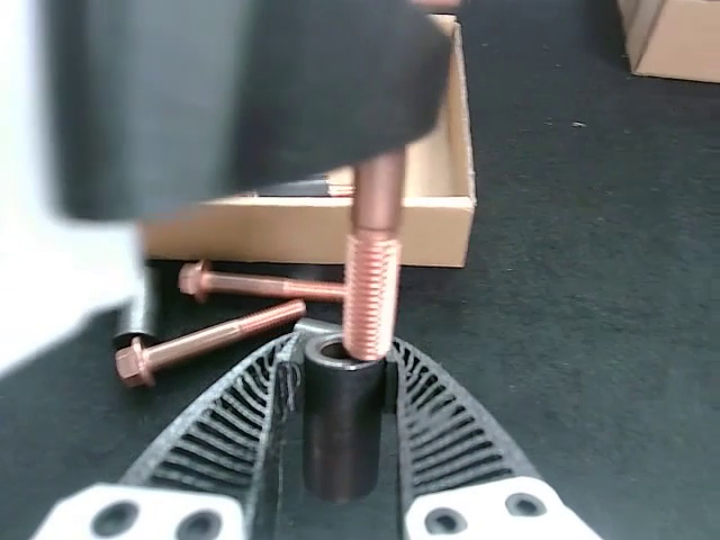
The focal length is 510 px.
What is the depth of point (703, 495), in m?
0.18
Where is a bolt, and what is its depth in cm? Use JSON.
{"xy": [370, 295], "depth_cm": 11.2}
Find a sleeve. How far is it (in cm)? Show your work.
Location: (341, 433)
Opposite edges: (303, 417), (381, 423)
Apparent size = √((381 - 303)² + (423 - 417)²) = 78 px
True size ≈ 1.9 cm
Distance = focal length · true size / apparent size = 510 · 1.9 / 78 = 12.4 cm
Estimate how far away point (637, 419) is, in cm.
19.3
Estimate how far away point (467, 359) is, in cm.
21.0
